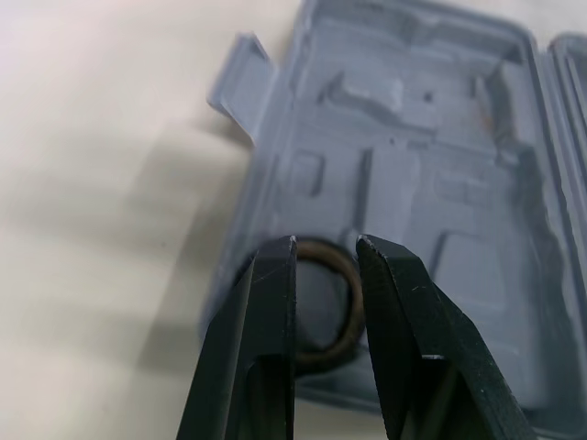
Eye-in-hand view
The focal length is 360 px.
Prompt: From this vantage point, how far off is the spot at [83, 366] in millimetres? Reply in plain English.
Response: I'd say 105 mm.

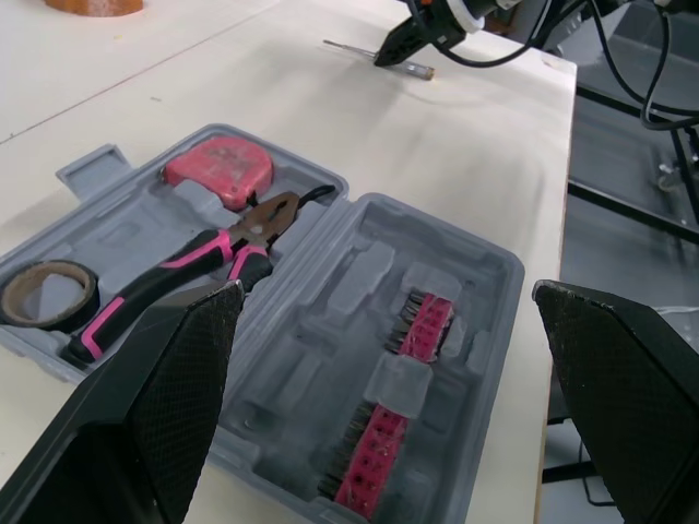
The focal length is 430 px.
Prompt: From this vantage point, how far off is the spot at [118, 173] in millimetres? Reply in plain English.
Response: I'd say 260 mm.

